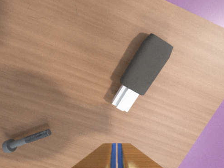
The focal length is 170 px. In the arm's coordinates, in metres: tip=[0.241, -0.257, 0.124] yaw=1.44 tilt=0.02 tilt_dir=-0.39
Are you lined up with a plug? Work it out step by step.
Plug: pixel (142, 70)
Where the gripper would land: (116, 122)
Error right in the image ≈ 0.016 m
Error up in the image ≈ 0.041 m
Image right, in the arm's axes = (cos(yaw), sin(yaw)) = (cos(1.44), sin(1.44)) = (0.130, 0.991)
Image up, in the arm's axes = (-sin(yaw), cos(yaw)) = (-0.991, 0.130)
Move = error right * image right + error up * image up = 0.016 * (0.130, 0.991) + 0.041 * (-0.991, 0.130) = (-0.039, 0.021) m
New position = tip + move = (0.241, -0.257) + (-0.039, 0.021) = (0.202, -0.236) m
Distance to move = sqrt((-0.039)^2 + 0.021^2) = 0.044 m
Lined up (within 0.02 m)? 0.044 >= 0.02, so no
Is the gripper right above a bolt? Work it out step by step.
Bolt: pixel (13, 144)
Where the gripper would land: (116, 122)
Error right in the image ≈ -0.076 m
Error up in the image ≈ -0.013 m
Image right, in the arm's axes = (cos(yaw), sin(yaw)) = (cos(1.44), sin(1.44)) = (0.130, 0.991)
Image up, in the arm's axes = (-sin(yaw), cos(yaw)) = (-0.991, 0.130)
Move = error right * image right + error up * image up = -0.076 * (0.130, 0.991) + (-0.013) * (-0.991, 0.130) = (0.003, -0.077) m
New position = tip + move = (0.241, -0.257) + (0.003, -0.077) = (0.244, -0.334) m
Distance to move = sqrt(0.003^2 + (-0.077)^2) = 0.077 m
Lined up (within 0.02 m)? 0.077 >= 0.02, so no
